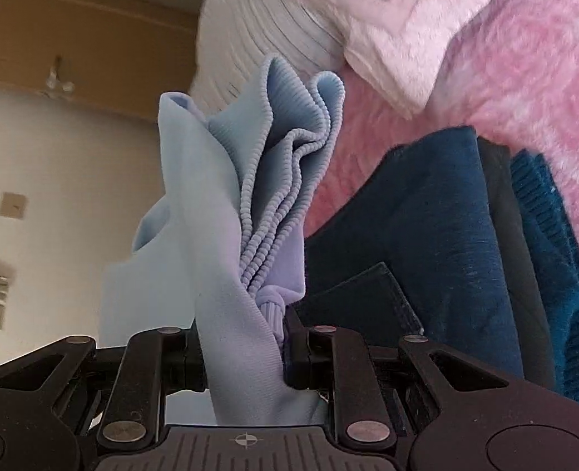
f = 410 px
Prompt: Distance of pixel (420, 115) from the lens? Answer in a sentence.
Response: In camera coordinates, pixel (420, 115) has a depth of 45 centimeters.

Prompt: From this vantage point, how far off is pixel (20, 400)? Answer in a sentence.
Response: In this image, the depth of pixel (20, 400) is roughly 6 centimeters.

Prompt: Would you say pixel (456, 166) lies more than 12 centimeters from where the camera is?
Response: yes

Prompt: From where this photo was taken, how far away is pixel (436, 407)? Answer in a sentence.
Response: In camera coordinates, pixel (436, 407) has a depth of 7 centimeters.

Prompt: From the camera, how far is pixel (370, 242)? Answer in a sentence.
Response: The camera sees pixel (370, 242) at a depth of 29 centimeters.

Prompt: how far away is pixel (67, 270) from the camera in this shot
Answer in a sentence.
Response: Seen from the camera, pixel (67, 270) lies at a depth of 124 centimeters.

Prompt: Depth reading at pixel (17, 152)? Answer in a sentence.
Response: Along the camera's viewing axis, pixel (17, 152) is 127 centimeters out.

